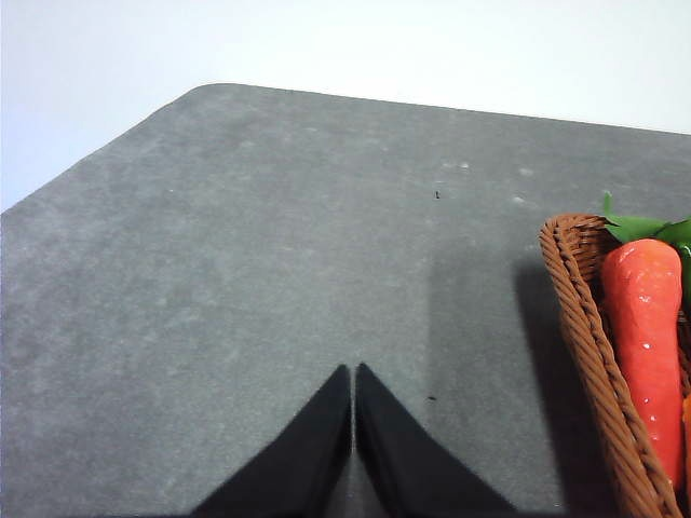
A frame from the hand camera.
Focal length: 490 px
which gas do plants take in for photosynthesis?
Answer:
carbon dioxide
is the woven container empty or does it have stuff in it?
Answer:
has stuff in it
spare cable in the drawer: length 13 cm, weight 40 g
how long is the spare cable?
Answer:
13 cm
How much distance lies between the brown wicker basket at (588, 335) and the red vegetable at (646, 324), point to point? In inches, please.
Answer:
2.1
Which is closer to the camera if you compare pixel (63, 41) and pixel (436, 416)?
Answer:
pixel (436, 416)
depth check: the brown wicker basket at (588, 335) beyond pixel (102, 178)?
Answer:
no
Camera-to-red vegetable at (646, 324) range? In inches, please.
Answer:
10.1
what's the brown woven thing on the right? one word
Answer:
basket
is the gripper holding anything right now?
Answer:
no, it's empty
